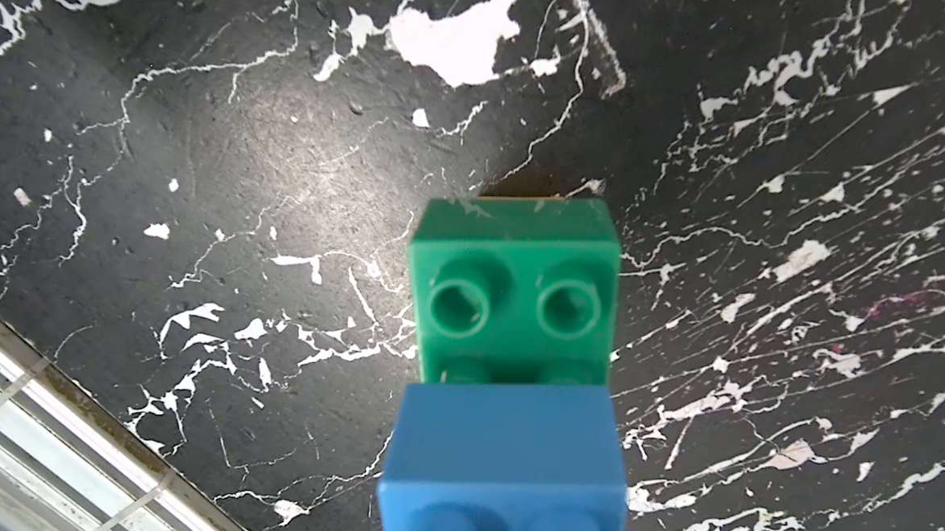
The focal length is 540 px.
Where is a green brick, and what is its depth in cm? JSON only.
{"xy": [515, 264], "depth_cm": 8.9}
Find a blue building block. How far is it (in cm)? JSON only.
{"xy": [505, 472], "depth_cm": 7.1}
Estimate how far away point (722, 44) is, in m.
0.169
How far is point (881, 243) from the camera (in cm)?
19.8
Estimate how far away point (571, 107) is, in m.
0.179
